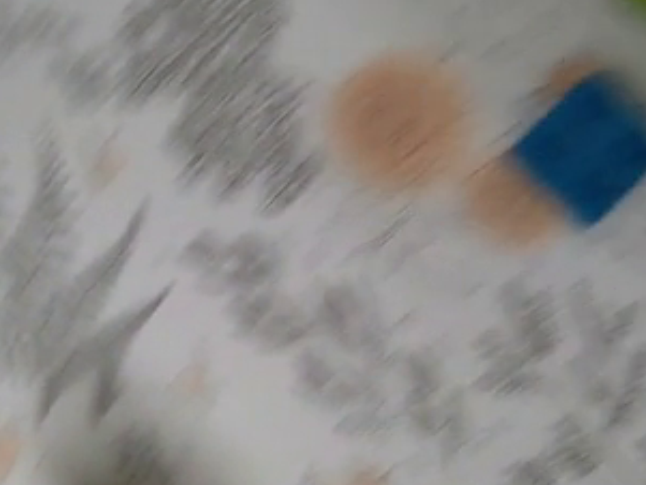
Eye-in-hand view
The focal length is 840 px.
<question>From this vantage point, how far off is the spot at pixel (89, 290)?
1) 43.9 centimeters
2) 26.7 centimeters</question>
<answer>2</answer>
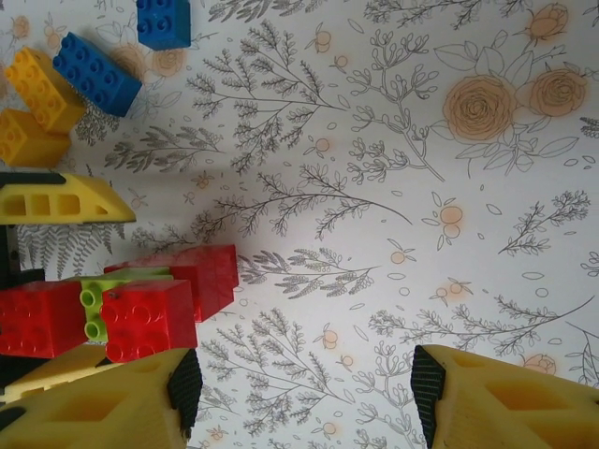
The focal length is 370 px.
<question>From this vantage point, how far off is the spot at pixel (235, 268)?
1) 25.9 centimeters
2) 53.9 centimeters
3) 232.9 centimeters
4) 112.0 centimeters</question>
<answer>1</answer>
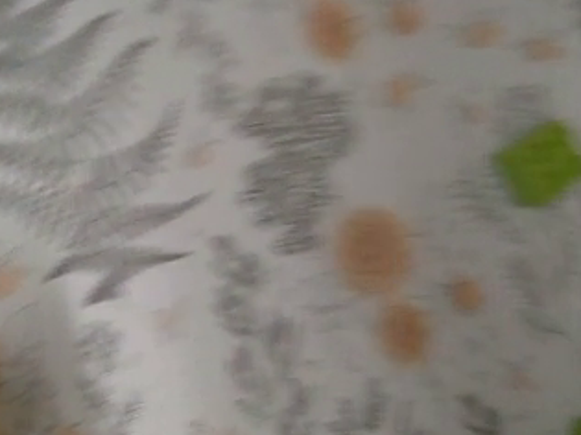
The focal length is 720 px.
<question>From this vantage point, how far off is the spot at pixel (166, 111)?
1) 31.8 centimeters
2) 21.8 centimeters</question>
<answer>1</answer>
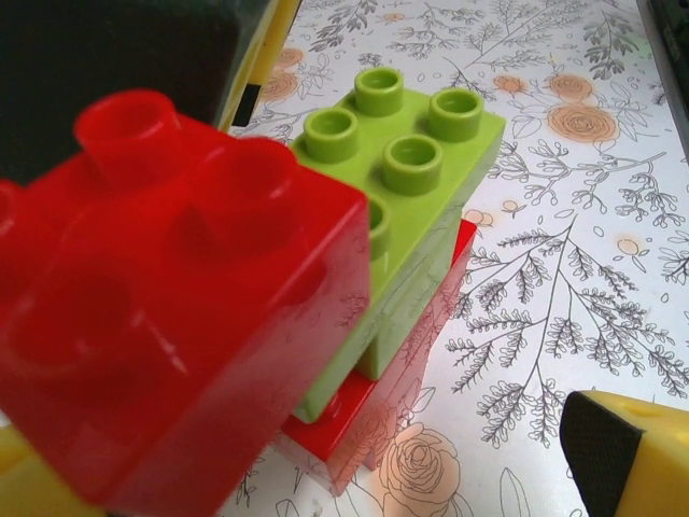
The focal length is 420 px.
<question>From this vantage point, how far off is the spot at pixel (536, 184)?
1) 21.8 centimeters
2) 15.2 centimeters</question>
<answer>1</answer>
